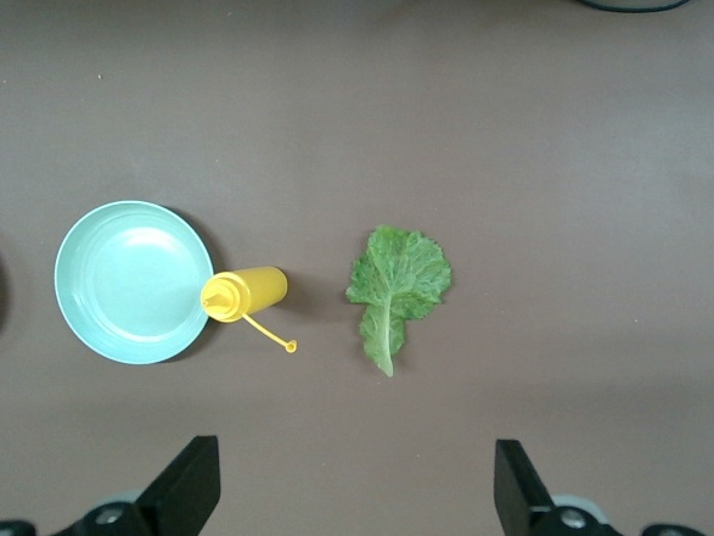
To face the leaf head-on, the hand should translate 1.0 inches right and 0.6 inches up.
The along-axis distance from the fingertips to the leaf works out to 15.5 inches.
